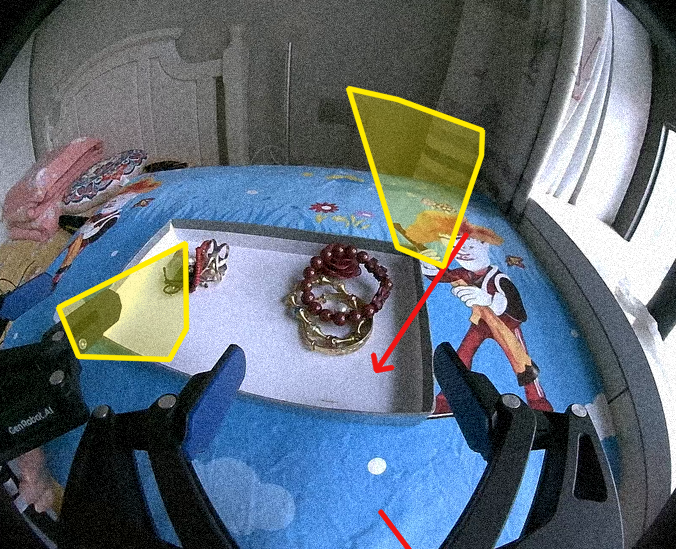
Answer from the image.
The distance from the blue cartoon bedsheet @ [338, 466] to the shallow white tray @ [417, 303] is 14.9 cm.
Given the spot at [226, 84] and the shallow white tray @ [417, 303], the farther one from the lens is the spot at [226, 84].
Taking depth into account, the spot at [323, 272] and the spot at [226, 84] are 88.2 cm apart.
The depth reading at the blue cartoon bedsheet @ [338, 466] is 13.8 cm.
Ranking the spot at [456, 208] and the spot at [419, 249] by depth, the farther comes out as the spot at [456, 208].
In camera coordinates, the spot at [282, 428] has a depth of 15.5 cm.
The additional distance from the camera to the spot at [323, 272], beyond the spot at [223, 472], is 12.2 cm.
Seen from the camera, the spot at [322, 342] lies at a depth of 20.1 cm.
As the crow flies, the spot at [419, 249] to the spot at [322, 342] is 18.3 cm.
